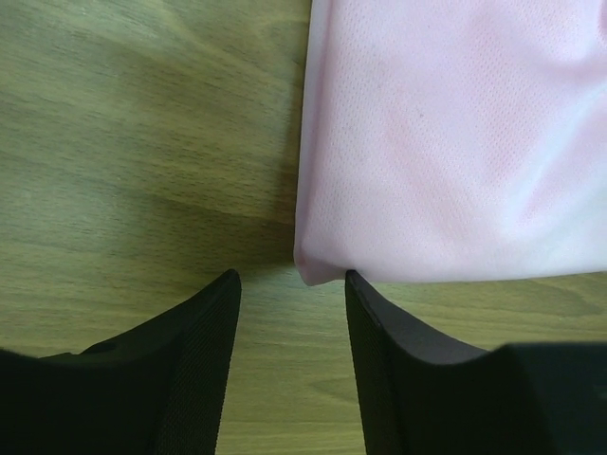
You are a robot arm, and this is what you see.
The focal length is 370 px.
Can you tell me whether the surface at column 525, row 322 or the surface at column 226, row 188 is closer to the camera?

surface at column 226, row 188

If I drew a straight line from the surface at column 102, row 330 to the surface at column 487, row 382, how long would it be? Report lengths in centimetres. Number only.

14.7

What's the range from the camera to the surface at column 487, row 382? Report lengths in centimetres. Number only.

3.9

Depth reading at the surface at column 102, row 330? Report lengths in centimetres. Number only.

14.5

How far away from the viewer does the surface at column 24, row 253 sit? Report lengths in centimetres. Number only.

12.6

